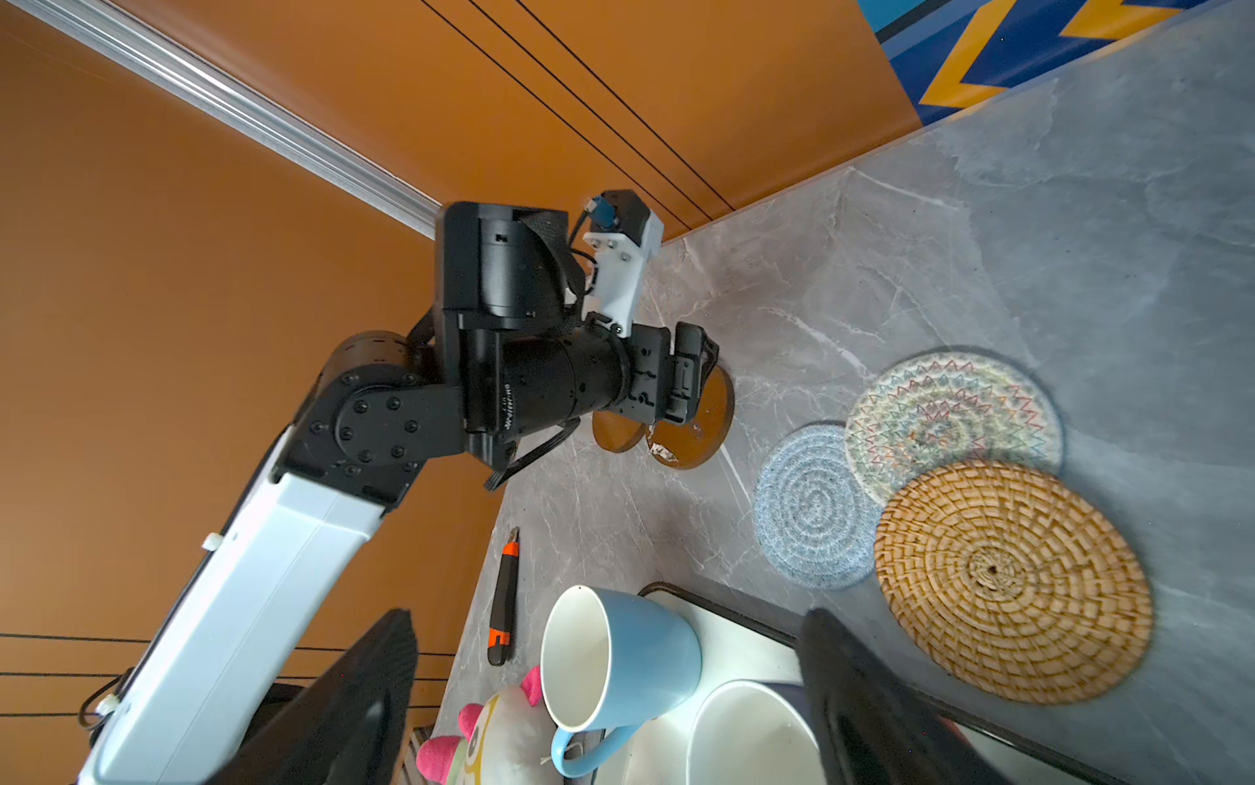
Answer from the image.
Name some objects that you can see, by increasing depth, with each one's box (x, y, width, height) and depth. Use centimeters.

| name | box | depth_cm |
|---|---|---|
| brown wooden coaster | [875, 461, 278, 243] | 22.1 |
| white mug | [686, 680, 140, 105] | 25.0 |
| multicolored round woven coaster | [846, 353, 217, 151] | 27.9 |
| light blue mug | [541, 585, 160, 193] | 28.2 |
| blue round woven coaster | [754, 425, 127, 164] | 31.4 |
| white tray | [593, 585, 492, 200] | 32.8 |
| pink and white plush toy | [416, 667, 147, 118] | 39.4 |

